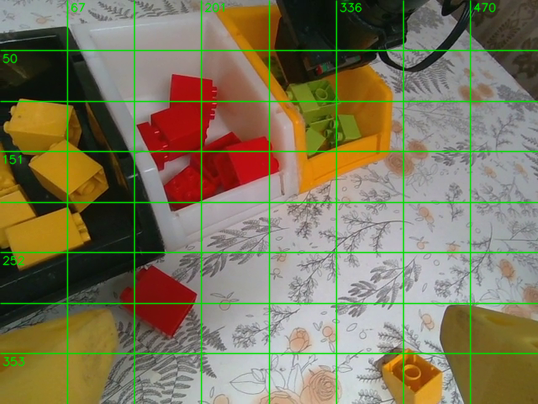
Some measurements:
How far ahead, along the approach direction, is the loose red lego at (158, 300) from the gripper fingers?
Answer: The loose red lego at (158, 300) is 9.8 centimetres ahead.
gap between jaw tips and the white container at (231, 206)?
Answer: Close to 16.5 centimetres.
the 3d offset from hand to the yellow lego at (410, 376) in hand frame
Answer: It needs 10.5 centimetres right, 15.9 centimetres down and 9.8 centimetres forward.
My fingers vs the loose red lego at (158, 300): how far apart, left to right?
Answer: 7.8 centimetres left to line up with the loose red lego at (158, 300).
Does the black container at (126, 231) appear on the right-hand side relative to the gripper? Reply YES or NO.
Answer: NO.
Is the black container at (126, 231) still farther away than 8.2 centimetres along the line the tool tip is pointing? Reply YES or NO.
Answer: YES.
